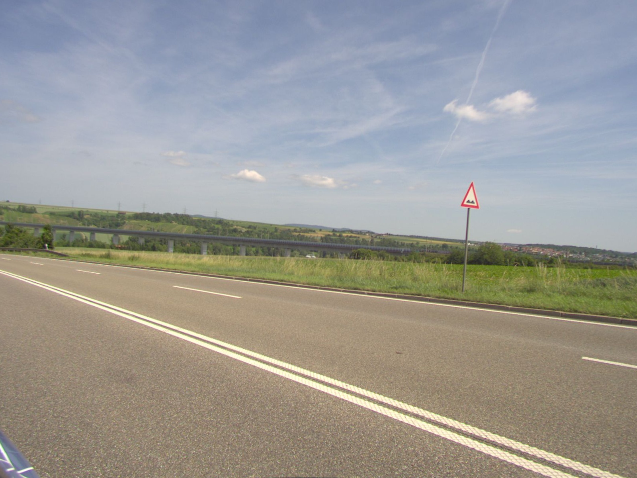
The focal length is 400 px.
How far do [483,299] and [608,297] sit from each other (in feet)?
9.53

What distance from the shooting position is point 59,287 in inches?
537

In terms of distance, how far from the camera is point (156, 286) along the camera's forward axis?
46.5 ft

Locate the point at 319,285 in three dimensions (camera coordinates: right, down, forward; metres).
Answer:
(0.05, 1.55, 13.67)

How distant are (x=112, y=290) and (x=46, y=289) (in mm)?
2277

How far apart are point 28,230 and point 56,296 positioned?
220 ft

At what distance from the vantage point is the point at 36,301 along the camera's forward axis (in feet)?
33.5

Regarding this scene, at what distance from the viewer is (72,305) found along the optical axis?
9.57 meters

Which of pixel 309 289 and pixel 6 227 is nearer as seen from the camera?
pixel 309 289

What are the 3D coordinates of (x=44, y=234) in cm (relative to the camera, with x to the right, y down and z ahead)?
(-3623, -60, 5161)

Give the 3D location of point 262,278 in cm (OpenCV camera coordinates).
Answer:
(-227, 155, 1596)

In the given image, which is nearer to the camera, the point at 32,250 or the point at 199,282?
the point at 199,282

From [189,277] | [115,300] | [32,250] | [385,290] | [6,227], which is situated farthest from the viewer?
[6,227]

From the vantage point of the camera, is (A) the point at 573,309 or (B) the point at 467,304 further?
(B) the point at 467,304

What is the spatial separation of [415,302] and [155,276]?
13.3 meters

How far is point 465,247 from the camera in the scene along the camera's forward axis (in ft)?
36.6

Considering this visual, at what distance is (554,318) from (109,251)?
3538 centimetres

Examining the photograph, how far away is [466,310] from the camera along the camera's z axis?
30.4 feet

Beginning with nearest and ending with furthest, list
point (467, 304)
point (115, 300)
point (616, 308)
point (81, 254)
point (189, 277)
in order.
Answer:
1. point (616, 308)
2. point (467, 304)
3. point (115, 300)
4. point (189, 277)
5. point (81, 254)

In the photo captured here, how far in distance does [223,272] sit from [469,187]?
12082mm

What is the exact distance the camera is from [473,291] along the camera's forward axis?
36.1 feet

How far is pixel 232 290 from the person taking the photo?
12891mm

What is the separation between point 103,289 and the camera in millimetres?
13072
